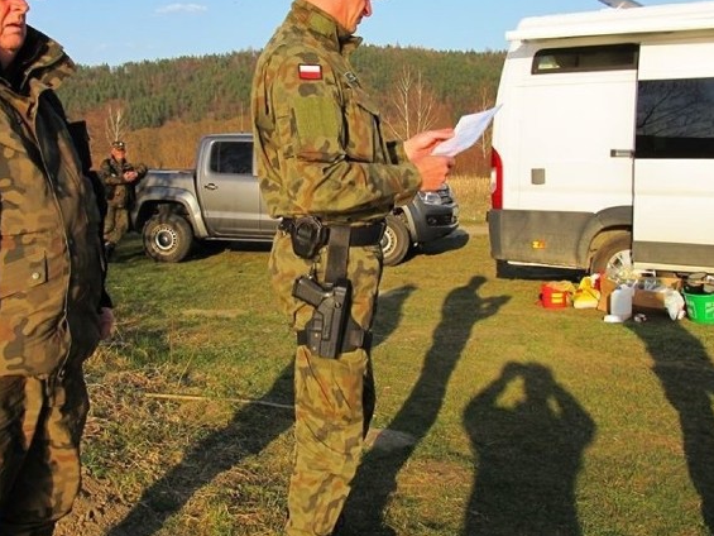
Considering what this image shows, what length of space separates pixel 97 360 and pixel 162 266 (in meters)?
6.39

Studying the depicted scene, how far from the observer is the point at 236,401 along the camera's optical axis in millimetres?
4917

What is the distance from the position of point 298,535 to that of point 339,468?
0.27 metres

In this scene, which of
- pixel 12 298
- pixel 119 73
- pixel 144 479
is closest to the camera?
pixel 12 298

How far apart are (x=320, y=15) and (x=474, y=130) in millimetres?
678

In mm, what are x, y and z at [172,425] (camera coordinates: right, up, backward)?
(-997, -847, -4460)

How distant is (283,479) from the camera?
388 cm

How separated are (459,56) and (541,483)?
66.4m

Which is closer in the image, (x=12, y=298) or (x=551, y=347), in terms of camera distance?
(x=12, y=298)

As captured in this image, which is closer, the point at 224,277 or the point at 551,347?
the point at 551,347

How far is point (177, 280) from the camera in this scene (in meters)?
10.3

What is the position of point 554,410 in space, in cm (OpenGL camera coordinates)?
(116, -84, -501)

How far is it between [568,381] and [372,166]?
3.43 metres

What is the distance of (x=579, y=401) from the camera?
5163 millimetres

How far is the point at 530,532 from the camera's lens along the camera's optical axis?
137 inches

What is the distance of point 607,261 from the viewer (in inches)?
319

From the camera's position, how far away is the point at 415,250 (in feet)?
40.4

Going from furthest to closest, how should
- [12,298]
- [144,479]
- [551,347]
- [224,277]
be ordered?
[224,277], [551,347], [144,479], [12,298]

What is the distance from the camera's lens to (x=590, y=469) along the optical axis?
412cm

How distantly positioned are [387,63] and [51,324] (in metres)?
63.0

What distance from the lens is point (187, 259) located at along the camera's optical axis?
1212 centimetres

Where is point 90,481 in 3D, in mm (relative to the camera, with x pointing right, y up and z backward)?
(-1176, -937, -3639)

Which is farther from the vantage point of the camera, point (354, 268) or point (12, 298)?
point (354, 268)
